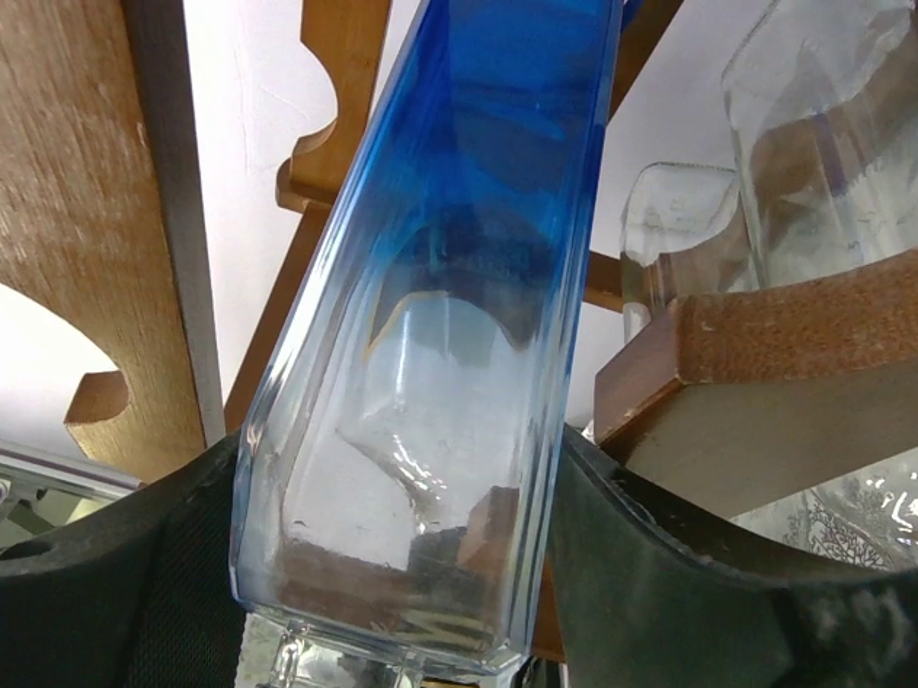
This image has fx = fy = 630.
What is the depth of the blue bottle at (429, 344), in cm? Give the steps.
Physical size ≈ 5.7 cm
Edge pixels: (288, 323), (568, 365)
Apparent size = √((568 − 288)² + (365 − 323)²) = 283 px
Distance = focal length × physical size ÷ apparent size = 630 × 5.7 ÷ 283 = 12.7 cm
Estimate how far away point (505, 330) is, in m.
0.128
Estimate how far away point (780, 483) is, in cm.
10.7
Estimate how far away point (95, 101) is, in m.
0.068
